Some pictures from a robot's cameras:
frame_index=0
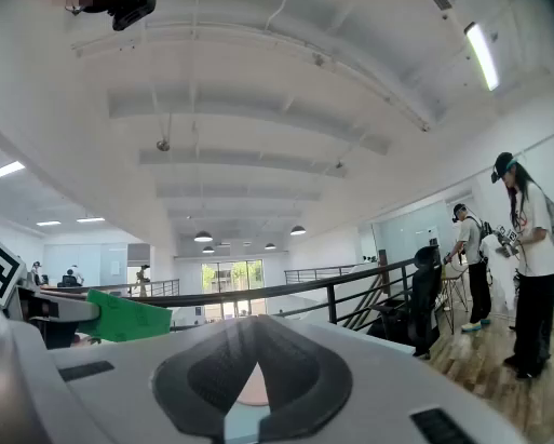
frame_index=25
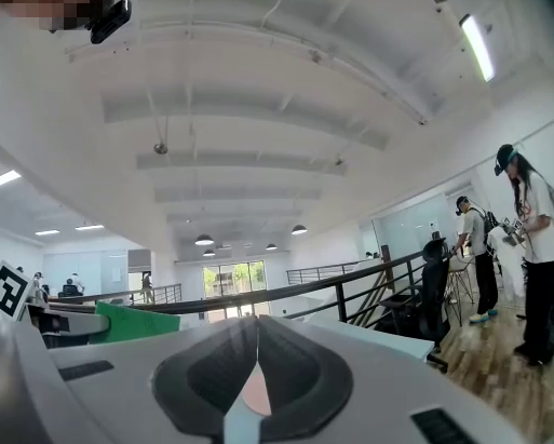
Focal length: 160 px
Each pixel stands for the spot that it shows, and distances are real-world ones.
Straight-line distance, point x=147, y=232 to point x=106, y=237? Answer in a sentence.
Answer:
I'd say 2.13 meters.
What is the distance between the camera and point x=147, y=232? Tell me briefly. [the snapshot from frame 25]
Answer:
Close to 3.99 meters.
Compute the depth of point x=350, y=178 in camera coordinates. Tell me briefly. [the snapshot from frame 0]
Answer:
Estimated at 4.90 meters.
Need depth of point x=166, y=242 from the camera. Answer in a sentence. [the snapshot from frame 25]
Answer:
It's roughly 5.22 meters from the lens.
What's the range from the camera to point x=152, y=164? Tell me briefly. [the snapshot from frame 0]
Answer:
Approximately 3.11 meters.
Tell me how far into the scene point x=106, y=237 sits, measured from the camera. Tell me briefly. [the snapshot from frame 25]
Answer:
Approximately 3.95 meters.
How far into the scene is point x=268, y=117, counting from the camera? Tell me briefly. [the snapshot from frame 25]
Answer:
About 2.61 meters.
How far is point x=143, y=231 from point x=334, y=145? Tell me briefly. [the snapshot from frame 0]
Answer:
~5.65 meters
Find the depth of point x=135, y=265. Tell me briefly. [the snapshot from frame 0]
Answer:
4.35 meters or so.
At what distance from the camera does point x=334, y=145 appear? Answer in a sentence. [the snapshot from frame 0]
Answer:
The camera is 3.71 meters from point x=334, y=145.
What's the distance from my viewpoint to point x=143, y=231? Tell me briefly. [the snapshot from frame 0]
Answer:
Roughly 3.81 meters from the viewpoint.
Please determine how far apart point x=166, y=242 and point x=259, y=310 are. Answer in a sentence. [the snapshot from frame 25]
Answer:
That's roughly 5.32 meters.
